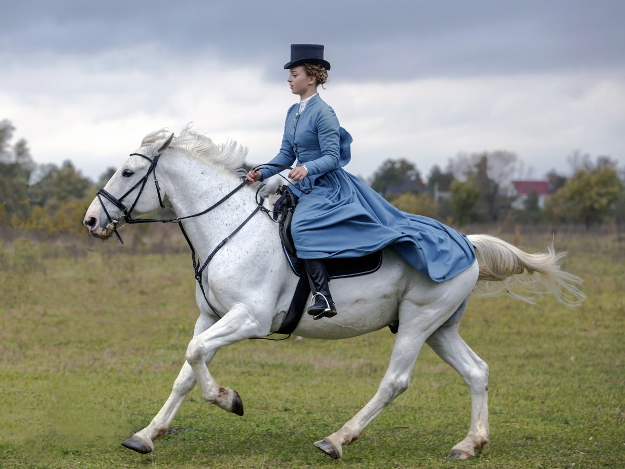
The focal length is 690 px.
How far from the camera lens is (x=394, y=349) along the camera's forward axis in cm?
599

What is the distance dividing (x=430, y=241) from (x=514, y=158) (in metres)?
63.6

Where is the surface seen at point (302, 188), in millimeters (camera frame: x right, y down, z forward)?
(-82, -388, 5879)

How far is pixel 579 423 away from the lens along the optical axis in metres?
7.44

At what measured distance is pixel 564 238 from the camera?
33.7m

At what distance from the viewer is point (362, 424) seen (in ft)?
19.0

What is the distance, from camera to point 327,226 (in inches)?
221

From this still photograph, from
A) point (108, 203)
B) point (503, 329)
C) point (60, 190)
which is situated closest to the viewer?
point (108, 203)

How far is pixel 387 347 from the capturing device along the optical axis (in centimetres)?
1212

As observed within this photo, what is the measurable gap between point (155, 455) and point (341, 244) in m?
2.36

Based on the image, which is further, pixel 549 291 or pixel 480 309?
pixel 480 309

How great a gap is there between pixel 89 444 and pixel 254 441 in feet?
4.80

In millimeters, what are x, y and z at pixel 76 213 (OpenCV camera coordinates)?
(-6713, -599, 19609)

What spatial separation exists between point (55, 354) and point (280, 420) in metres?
4.81

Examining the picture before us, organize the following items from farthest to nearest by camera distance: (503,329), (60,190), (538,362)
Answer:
(60,190) > (503,329) > (538,362)

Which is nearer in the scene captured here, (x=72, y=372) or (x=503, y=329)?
(x=72, y=372)

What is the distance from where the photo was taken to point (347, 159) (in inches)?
240

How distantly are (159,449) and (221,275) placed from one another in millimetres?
1762

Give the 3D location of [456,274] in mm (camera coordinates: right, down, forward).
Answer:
(1264, 350, 6055)

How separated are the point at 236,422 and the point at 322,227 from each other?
8.94 feet

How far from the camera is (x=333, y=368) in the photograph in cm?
1032

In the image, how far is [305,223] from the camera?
219 inches
